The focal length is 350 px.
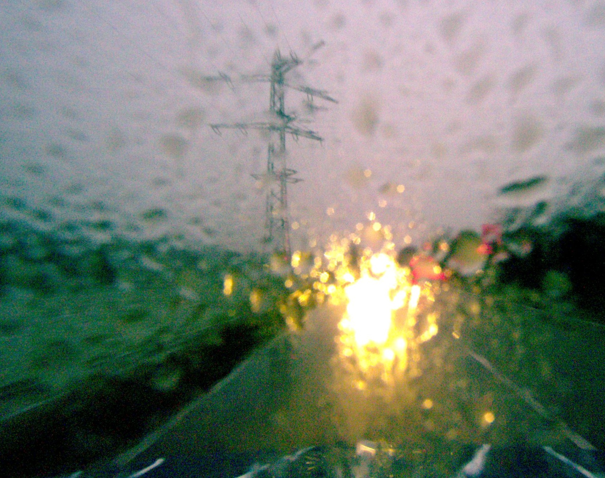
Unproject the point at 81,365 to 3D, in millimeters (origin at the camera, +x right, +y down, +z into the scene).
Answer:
(-9327, 5601, 16984)

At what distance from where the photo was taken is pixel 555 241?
17277 millimetres

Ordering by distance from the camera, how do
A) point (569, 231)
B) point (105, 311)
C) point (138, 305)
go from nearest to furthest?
point (569, 231) < point (105, 311) < point (138, 305)

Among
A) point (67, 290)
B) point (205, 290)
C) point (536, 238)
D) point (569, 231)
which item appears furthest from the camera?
point (67, 290)

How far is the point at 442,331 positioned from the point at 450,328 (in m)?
0.55

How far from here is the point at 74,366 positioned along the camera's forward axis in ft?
56.1

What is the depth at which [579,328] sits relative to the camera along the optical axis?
763 centimetres

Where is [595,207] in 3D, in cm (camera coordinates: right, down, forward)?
(1289, -146, 1332)

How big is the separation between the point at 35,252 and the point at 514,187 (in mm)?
86453

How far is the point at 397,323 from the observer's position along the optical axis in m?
9.89

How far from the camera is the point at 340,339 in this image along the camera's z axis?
7.84m

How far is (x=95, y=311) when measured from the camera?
3889 cm

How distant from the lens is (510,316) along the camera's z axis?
1007 centimetres

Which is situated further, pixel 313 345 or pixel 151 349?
pixel 151 349

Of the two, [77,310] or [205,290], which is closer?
[77,310]

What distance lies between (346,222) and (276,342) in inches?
247

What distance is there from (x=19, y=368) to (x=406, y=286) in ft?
77.6

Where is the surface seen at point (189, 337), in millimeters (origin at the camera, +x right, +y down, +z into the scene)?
(-6200, 5769, 21385)

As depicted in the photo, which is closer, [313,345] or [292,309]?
[313,345]

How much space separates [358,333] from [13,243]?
87.6 metres

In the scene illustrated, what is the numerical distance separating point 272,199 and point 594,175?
34707 millimetres

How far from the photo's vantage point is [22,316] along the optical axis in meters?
37.1

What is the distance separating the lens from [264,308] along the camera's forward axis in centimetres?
3452
